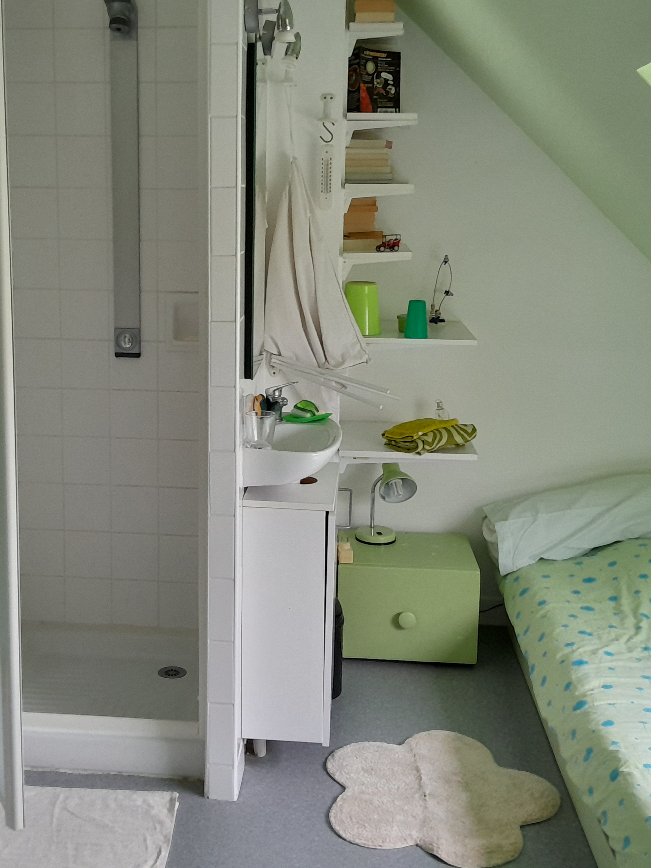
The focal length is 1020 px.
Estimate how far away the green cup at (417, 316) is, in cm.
302.0
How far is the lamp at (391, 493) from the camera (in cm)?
341.3
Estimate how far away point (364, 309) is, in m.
3.02
